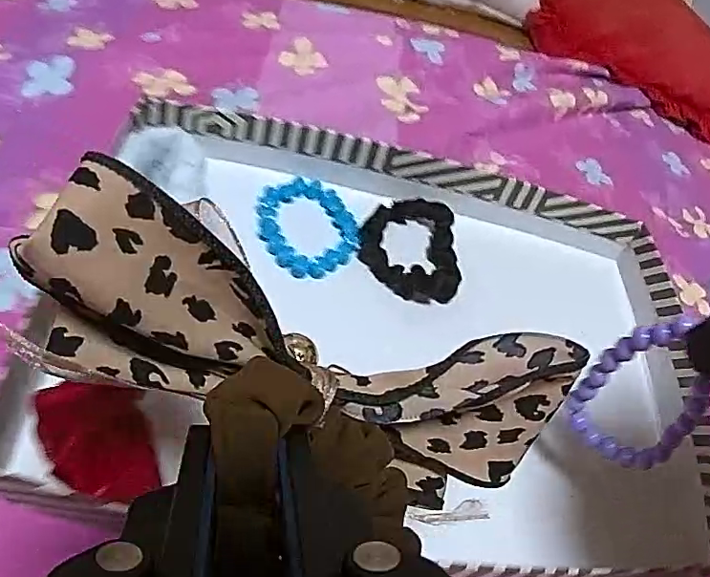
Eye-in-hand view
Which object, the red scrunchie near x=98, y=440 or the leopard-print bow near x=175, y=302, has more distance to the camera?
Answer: As for the red scrunchie near x=98, y=440 and the leopard-print bow near x=175, y=302, the farther away is the red scrunchie.
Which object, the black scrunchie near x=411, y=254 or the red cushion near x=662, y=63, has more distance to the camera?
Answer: As for the black scrunchie near x=411, y=254 and the red cushion near x=662, y=63, the farther away is the red cushion.
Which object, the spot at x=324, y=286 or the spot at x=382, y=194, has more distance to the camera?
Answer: As for the spot at x=324, y=286 and the spot at x=382, y=194, the farther away is the spot at x=382, y=194.
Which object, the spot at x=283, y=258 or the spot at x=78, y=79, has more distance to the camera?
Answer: As for the spot at x=283, y=258 and the spot at x=78, y=79, the farther away is the spot at x=78, y=79.
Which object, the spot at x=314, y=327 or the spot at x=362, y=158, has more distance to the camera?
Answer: As for the spot at x=314, y=327 and the spot at x=362, y=158, the farther away is the spot at x=362, y=158.
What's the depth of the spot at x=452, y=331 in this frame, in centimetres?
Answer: The spot at x=452, y=331 appears at a camera distance of 30.2 cm.
